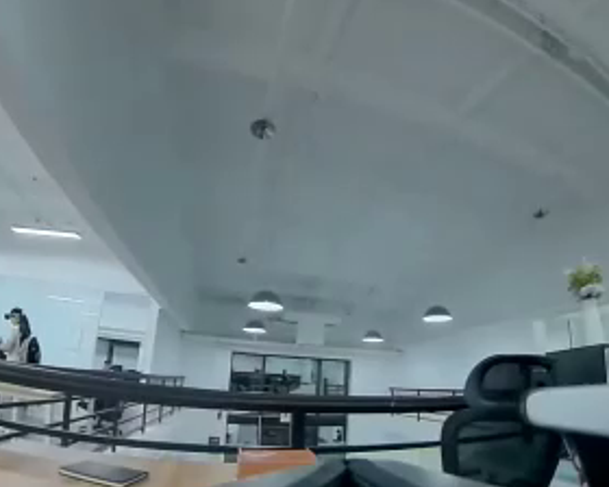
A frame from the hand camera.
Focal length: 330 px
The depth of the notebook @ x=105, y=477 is 0.73 m.
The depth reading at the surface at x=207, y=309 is 7.31 m.
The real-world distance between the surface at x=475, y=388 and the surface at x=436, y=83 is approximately 2.88 m.
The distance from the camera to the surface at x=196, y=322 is 7.21 m.
